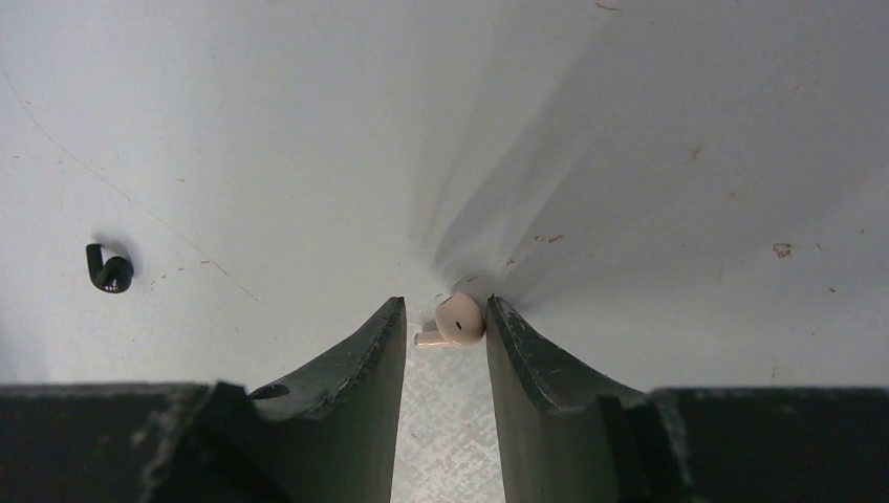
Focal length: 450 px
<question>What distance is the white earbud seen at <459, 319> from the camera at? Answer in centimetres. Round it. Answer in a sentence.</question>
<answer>The z-distance from the camera to the white earbud seen at <459, 319> is 15 centimetres.</answer>
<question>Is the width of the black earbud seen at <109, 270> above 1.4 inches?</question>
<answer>Nope</answer>
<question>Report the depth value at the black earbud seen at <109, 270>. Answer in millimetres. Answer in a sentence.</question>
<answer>The camera sees the black earbud seen at <109, 270> at a depth of 219 millimetres.</answer>
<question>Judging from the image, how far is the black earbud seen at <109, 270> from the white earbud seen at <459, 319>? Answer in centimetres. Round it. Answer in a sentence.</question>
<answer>A straight line from the black earbud seen at <109, 270> to the white earbud seen at <459, 319> would be 18 centimetres long.</answer>
